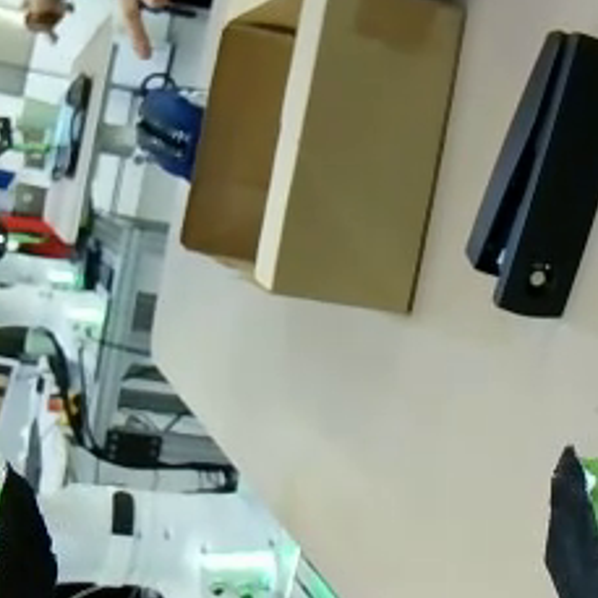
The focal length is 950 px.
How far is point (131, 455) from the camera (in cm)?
243.3
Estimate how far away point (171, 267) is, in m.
1.214
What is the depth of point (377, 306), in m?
0.535
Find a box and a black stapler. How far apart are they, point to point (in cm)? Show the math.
Box: at (335, 66), depth ≈ 51.6 cm
Black stapler: at (544, 197), depth ≈ 39.0 cm
Offset across the image ≈ 10.9 cm
Depth offset = 51.6 − 39.0 = 12.6 cm
Total distance = √(offset across the image² + depth offset²) = √(10.9² + 12.6²) = 16.7 cm
